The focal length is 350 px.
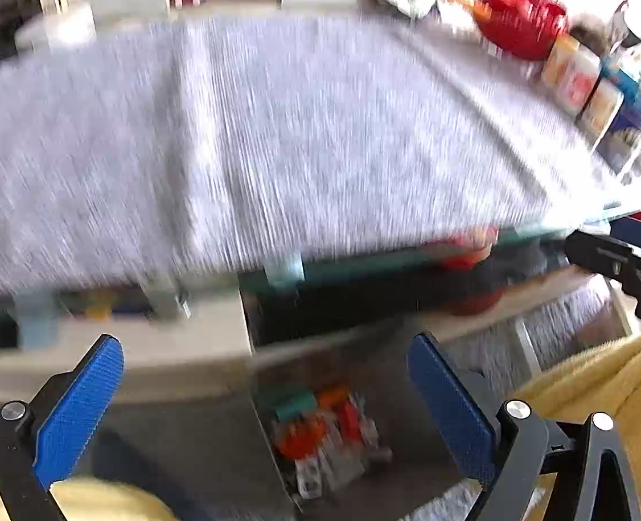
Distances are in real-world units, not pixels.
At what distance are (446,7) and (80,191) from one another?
175.1 centimetres

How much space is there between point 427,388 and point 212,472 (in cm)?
46.6

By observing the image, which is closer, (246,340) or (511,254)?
(246,340)

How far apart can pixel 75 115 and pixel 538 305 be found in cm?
86.3

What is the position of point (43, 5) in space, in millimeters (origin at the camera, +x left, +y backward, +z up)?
(1111, -812, 1064)

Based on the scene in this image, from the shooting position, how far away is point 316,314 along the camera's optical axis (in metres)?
0.371

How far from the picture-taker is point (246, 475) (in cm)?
43.7

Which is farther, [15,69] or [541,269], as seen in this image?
[541,269]

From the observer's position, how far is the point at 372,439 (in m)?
0.477

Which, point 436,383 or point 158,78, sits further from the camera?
point 158,78

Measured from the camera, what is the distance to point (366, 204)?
22.9 cm

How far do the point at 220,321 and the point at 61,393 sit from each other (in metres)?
0.275

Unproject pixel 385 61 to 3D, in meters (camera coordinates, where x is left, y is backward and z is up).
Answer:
(-0.085, -0.368, 0.235)

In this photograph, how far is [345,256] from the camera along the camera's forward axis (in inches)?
8.15

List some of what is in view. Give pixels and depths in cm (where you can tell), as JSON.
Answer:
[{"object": "grey trash bin", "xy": [381, 504]}, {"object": "grey cloth", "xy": [210, 145], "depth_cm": 23.6}]

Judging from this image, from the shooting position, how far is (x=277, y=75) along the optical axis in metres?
0.310

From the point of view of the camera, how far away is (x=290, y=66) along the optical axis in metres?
0.325

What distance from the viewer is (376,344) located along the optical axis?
346 millimetres
